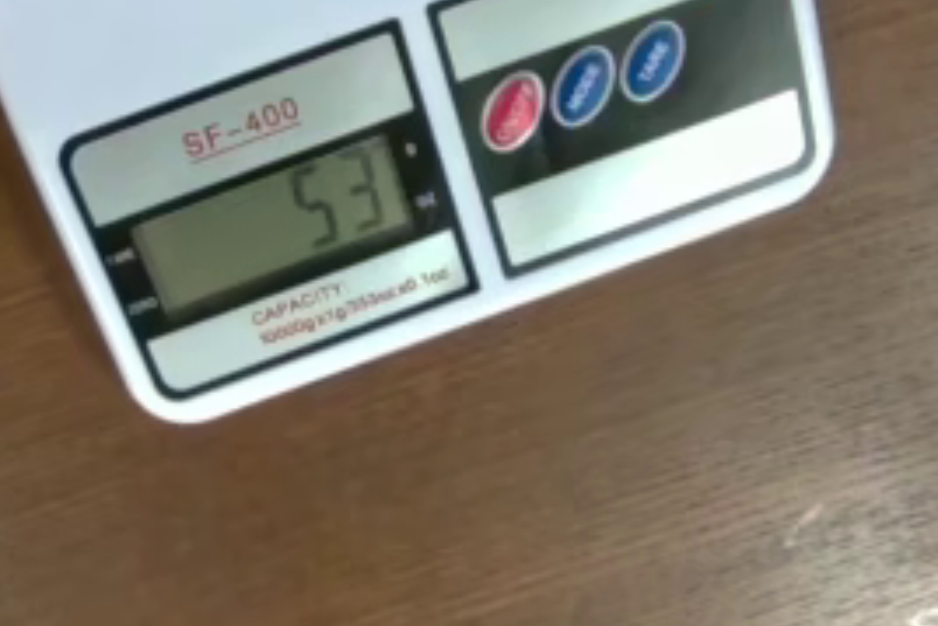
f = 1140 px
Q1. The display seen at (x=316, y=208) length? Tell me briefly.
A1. Approximately 5.1 centimetres.

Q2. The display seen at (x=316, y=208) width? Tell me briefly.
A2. Looks like 1.8 centimetres.

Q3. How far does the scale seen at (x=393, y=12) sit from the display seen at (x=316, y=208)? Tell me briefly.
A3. roughly 3.9 centimetres

